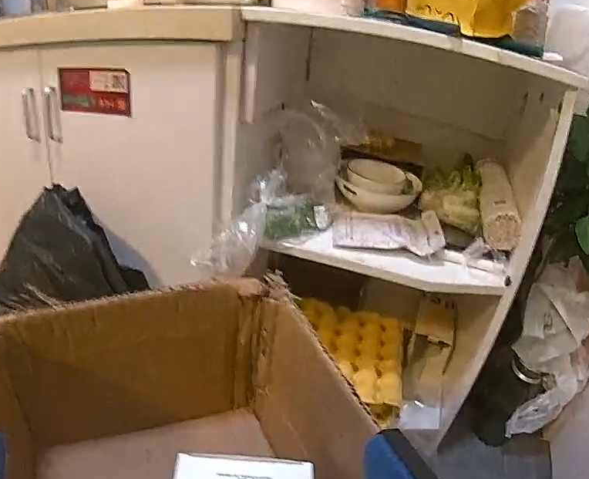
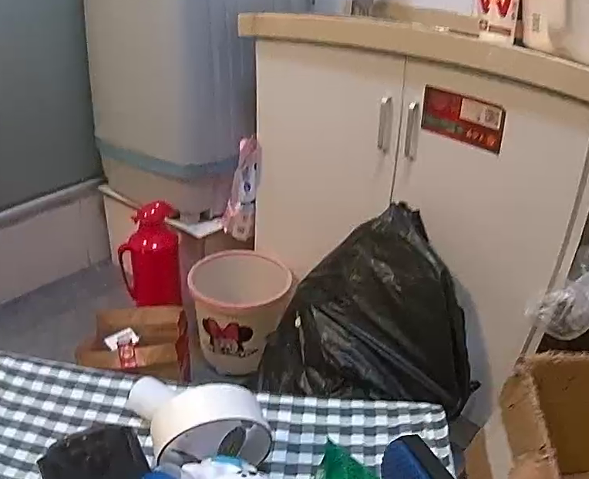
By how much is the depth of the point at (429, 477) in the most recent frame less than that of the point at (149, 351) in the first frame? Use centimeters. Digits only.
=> 25.2
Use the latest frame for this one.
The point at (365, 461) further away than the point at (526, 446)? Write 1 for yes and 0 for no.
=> 1
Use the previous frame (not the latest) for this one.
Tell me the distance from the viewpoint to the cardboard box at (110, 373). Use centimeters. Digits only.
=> 33.7
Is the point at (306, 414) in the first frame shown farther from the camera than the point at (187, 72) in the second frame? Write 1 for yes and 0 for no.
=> 0
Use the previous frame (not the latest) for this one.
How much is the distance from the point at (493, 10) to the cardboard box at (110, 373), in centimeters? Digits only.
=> 68.0
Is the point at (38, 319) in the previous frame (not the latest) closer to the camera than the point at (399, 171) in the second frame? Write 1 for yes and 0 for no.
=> 1
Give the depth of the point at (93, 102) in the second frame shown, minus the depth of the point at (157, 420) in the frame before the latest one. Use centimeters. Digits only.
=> 87.2
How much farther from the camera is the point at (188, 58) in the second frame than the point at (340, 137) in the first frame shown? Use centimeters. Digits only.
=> 17.2
